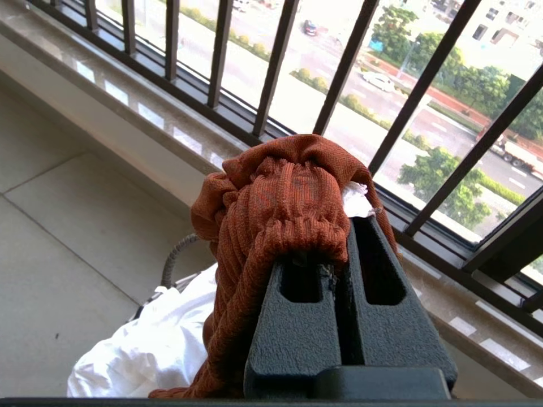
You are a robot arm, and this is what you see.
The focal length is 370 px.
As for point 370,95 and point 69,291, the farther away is point 69,291.
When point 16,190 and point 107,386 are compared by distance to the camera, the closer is point 107,386.
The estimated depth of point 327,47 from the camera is 64 cm.
